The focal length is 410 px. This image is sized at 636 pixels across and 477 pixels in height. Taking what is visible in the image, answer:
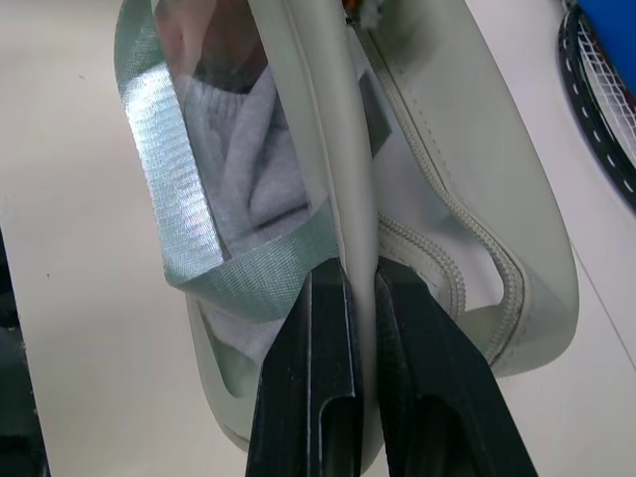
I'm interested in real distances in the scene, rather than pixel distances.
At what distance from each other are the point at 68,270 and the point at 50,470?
0.092m

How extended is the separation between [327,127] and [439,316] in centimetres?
4.5

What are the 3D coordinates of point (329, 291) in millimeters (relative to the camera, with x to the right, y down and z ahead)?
(2, 10, 74)

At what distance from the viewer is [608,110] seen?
38.6 centimetres

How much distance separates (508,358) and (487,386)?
0.147 feet

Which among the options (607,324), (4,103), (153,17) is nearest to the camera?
(153,17)

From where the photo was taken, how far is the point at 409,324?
0.222ft

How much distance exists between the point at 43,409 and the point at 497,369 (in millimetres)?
197

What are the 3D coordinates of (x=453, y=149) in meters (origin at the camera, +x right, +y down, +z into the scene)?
(0.038, -0.025, 0.116)

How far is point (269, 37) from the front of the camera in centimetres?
10.5

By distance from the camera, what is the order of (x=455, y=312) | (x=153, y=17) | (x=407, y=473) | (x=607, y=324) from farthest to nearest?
(x=607, y=324) > (x=153, y=17) > (x=455, y=312) > (x=407, y=473)

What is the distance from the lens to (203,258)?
0.144 m

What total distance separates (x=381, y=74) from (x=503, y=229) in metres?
0.062

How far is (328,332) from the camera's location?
0.220 feet

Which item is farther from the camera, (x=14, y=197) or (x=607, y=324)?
(x=607, y=324)

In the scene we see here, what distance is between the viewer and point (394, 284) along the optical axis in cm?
7.5

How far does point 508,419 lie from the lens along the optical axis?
58 millimetres

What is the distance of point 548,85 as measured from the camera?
40.8 centimetres

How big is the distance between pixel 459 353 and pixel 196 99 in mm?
142

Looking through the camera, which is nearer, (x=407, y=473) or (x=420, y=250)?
(x=407, y=473)

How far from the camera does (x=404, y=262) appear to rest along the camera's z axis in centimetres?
9.7

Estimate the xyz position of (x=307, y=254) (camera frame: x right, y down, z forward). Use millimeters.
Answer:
(-3, 4, 107)

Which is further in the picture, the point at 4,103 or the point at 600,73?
the point at 600,73
